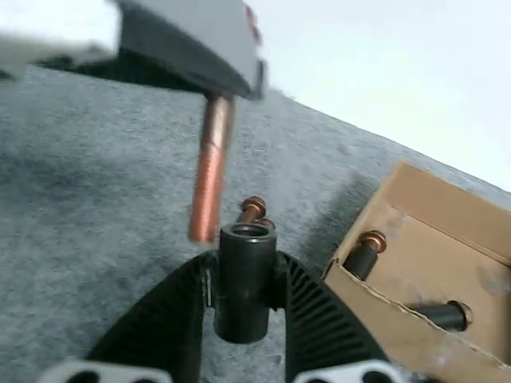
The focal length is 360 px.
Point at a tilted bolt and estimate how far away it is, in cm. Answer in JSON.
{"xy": [211, 167], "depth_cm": 10.9}
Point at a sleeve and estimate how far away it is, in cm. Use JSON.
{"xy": [243, 281], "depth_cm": 11.2}
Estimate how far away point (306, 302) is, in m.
0.100
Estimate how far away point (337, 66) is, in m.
0.465
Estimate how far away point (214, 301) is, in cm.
11.5
